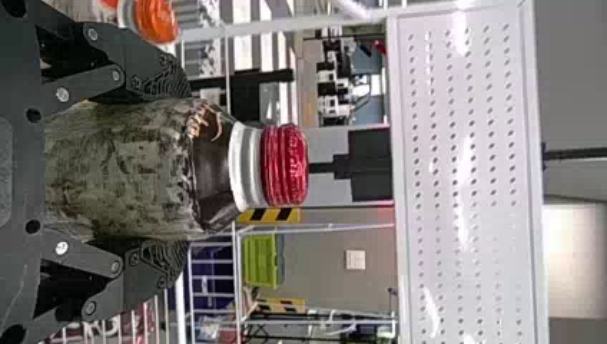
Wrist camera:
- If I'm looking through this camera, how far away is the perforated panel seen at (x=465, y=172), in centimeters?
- That's 42.6 cm.
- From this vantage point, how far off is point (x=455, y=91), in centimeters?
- Roughly 42.7 cm.
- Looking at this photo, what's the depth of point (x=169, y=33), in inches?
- About 10.5 in from the camera.
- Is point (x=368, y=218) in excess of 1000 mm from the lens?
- yes
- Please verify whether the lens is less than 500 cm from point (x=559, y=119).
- yes
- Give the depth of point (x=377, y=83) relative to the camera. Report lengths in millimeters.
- 8300 mm or so.
